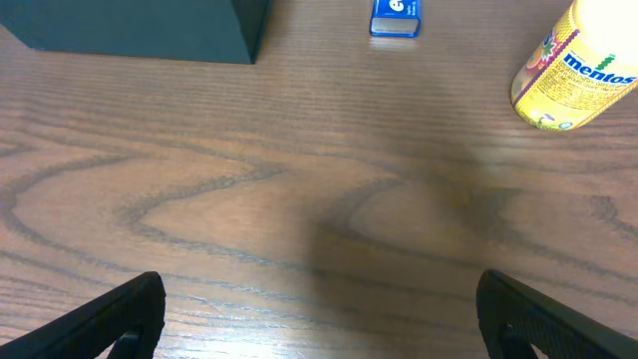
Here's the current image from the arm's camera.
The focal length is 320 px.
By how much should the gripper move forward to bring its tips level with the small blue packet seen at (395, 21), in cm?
That'd be 20.7 centimetres.

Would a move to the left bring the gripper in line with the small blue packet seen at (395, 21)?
No.

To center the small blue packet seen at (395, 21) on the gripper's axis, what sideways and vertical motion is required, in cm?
Move 6.0 centimetres to the right and 7.8 centimetres up.

